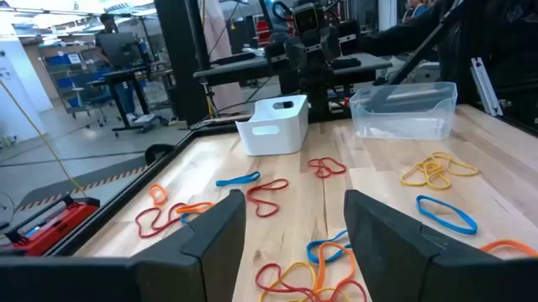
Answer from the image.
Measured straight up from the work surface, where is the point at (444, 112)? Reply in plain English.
It's 5.0cm up.
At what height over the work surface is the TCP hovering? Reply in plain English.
I'd estimate 17.9cm.
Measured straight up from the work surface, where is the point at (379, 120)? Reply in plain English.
It's 3.3cm up.
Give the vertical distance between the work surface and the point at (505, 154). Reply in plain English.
Its height is 0.0cm.
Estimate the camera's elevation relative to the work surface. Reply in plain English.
The camera is at 24.2cm.
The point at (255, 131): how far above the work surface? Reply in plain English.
It's 5.7cm up.
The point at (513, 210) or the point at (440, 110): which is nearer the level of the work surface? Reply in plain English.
The point at (513, 210) is lower.
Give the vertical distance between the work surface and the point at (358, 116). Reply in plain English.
It's 4.2cm up.
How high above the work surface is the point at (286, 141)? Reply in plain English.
It's 2.7cm up.
